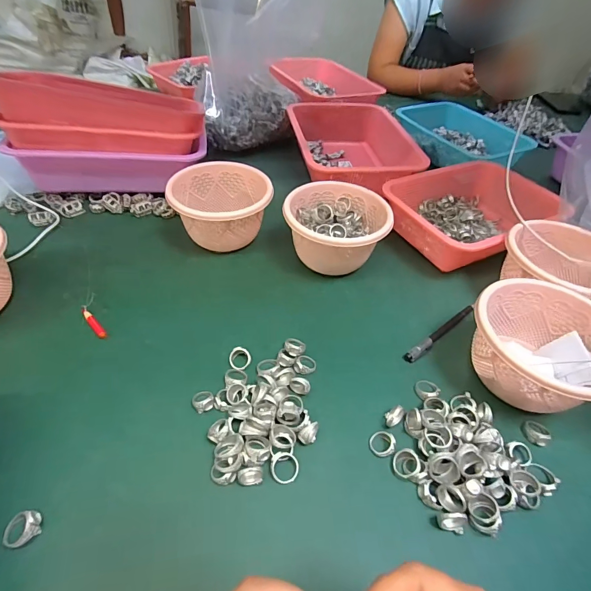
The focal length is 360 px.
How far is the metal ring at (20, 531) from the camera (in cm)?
28.7
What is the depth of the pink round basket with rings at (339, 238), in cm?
52.9
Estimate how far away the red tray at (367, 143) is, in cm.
74.5
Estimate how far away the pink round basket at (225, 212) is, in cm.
54.3
